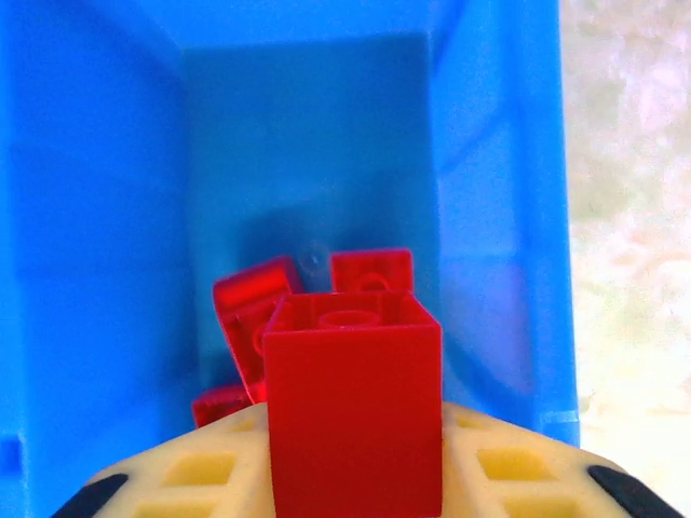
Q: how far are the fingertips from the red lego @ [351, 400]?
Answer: The gap from the gripper tips to the red lego @ [351, 400] is around 2.6 centimetres.
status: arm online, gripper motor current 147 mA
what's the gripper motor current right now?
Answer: 147 mA
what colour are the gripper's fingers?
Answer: pale yellow with dark tips
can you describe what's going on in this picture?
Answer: a gripper with pale yellow fingers is holding a red block over a blue plastic bin. a few more red blocks are lying in the bin below it. there's a light, mottled surface off to the right.
